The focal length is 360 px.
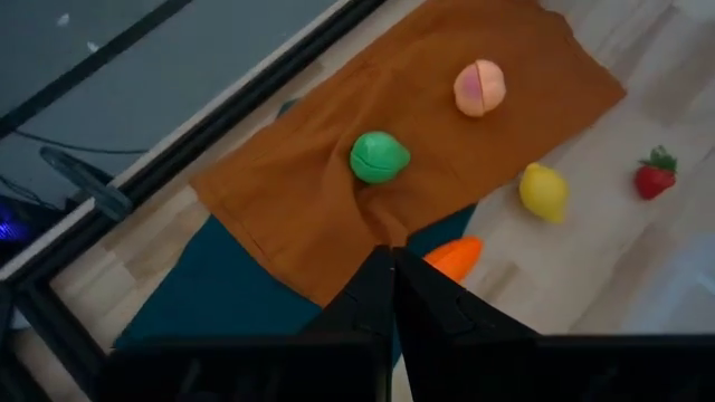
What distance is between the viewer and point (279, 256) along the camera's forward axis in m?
0.347

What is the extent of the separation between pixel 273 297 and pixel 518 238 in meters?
0.252

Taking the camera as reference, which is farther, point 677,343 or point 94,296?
point 94,296

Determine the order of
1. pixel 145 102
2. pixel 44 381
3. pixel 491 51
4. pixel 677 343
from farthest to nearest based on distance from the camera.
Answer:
pixel 145 102
pixel 491 51
pixel 44 381
pixel 677 343

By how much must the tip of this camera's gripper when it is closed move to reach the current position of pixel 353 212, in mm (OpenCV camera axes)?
(-16, -12, 230)

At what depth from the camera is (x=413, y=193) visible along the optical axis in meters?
0.367

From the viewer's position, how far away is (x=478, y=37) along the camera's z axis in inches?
16.43

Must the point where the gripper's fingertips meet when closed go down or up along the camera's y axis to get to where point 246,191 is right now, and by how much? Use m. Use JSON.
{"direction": "up", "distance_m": 0.032}

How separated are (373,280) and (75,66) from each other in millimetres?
1735

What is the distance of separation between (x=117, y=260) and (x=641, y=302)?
518 millimetres

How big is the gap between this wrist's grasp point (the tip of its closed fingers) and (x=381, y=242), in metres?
0.236

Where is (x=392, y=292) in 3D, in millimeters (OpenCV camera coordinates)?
(7, 19, 77)

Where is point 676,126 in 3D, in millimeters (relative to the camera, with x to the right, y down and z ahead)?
(361, -89, 408)

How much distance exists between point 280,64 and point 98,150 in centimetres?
118.9

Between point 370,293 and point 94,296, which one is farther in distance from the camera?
point 94,296

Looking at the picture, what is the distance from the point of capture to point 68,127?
1.272 m

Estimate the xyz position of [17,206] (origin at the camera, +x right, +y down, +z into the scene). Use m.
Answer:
(-0.716, 0.003, 0.749)

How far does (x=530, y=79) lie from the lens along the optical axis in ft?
1.343

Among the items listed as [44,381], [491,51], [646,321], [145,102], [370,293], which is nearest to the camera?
[370,293]

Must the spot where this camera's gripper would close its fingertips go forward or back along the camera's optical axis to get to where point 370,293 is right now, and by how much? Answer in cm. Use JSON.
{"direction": "back", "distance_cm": 3.5}

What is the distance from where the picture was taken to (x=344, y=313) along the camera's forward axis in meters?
0.066

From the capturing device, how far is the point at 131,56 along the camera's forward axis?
4.451 ft

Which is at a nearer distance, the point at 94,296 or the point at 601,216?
the point at 94,296

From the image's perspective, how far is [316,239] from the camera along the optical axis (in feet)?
1.115

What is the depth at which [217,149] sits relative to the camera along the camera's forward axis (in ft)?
1.253

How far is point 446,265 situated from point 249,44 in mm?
1350

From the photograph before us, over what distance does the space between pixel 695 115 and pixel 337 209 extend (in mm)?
428
